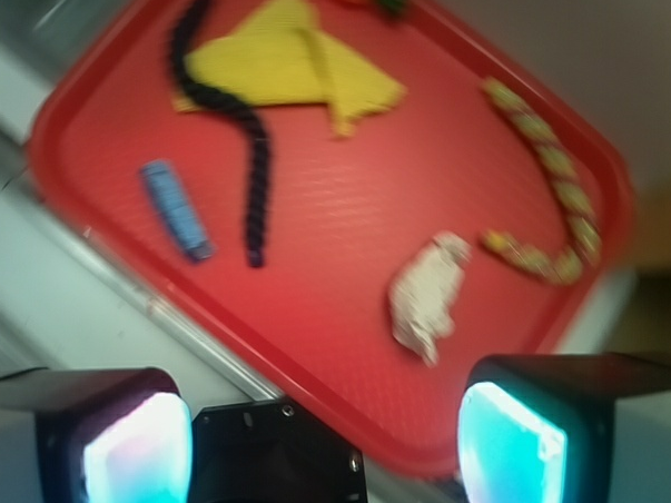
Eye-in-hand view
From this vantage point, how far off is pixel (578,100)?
Approx. 0.292 m
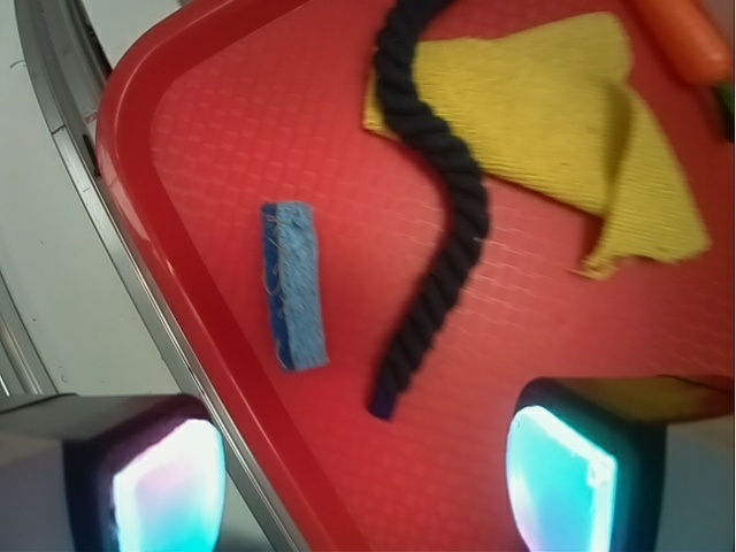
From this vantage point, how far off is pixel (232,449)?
Approx. 0.175 m
